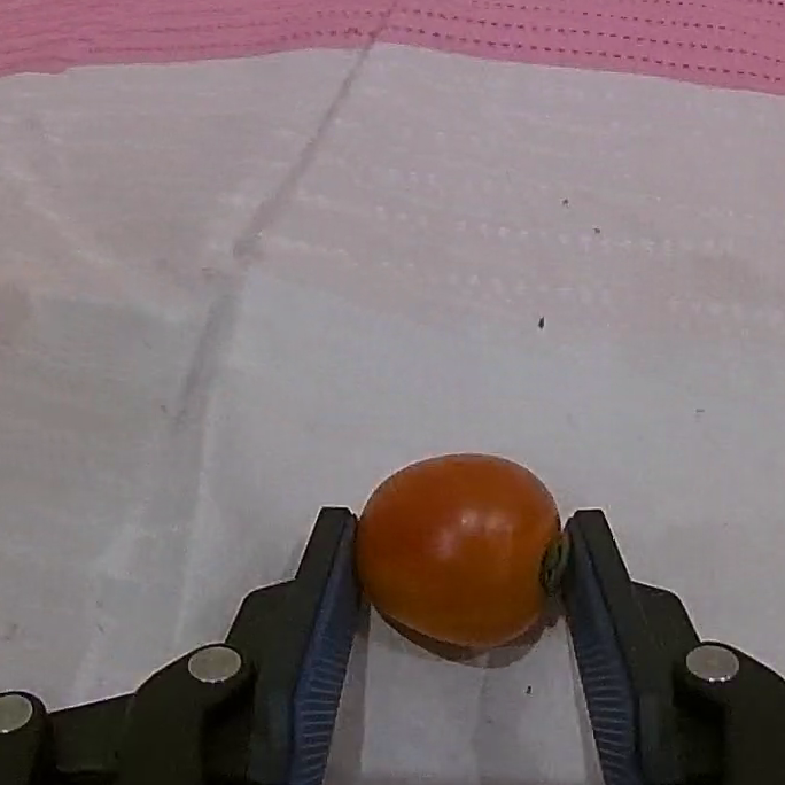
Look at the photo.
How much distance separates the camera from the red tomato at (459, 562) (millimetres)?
Approximately 103 mm.
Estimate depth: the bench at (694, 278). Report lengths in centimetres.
Maybe 17.3 cm.
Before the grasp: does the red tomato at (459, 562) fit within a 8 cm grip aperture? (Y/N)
Y
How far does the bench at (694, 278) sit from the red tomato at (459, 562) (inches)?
About 4.1 in, straight-line.
